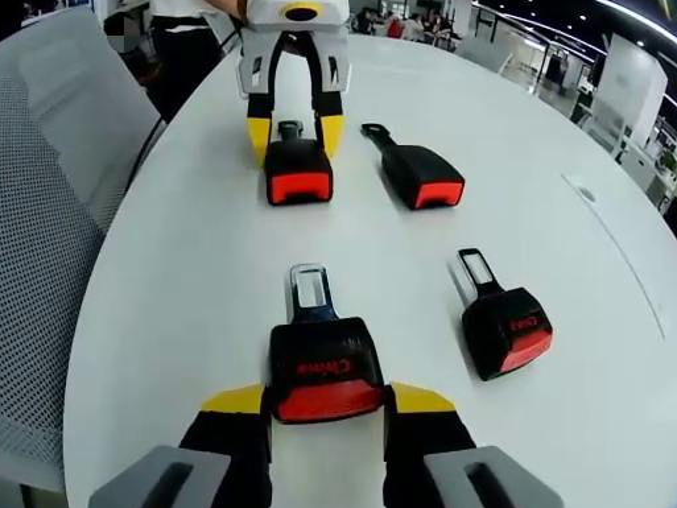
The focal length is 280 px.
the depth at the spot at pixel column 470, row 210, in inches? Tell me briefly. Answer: The spot at pixel column 470, row 210 sits 9.4 inches from the camera.
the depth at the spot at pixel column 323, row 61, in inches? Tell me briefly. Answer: The spot at pixel column 323, row 61 sits 8.0 inches from the camera.
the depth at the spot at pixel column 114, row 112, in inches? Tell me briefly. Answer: The spot at pixel column 114, row 112 sits 9.6 inches from the camera.
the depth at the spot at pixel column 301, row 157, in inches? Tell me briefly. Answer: The spot at pixel column 301, row 157 sits 8.2 inches from the camera.
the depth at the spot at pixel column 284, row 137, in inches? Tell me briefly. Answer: The spot at pixel column 284, row 137 sits 11.1 inches from the camera.
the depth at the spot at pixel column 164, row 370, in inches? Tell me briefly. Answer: The spot at pixel column 164, row 370 sits 4.8 inches from the camera.
